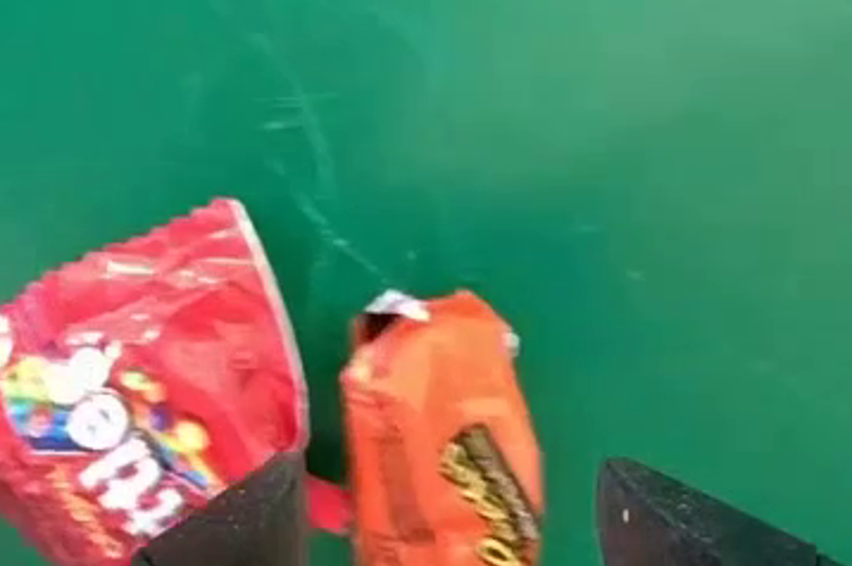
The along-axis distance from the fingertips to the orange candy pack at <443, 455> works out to 2.2 centimeters.
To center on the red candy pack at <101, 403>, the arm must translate left.
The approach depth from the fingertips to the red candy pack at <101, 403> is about 2.6 centimeters.
